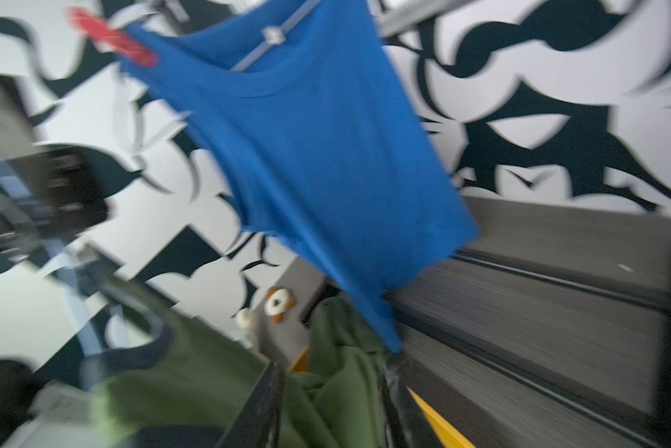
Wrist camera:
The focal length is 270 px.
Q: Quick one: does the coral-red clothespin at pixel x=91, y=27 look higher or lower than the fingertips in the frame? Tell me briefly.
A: In the frame, the coral-red clothespin at pixel x=91, y=27 appears higher than the fingertips.
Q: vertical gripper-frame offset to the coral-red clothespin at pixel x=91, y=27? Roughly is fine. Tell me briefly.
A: Should be 12 centimetres up.
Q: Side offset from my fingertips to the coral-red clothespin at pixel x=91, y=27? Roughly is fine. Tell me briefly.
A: Close to 21 centimetres left.
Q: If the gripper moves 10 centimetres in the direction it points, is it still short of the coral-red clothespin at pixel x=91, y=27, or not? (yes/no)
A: yes
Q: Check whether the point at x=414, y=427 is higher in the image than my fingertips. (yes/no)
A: No.
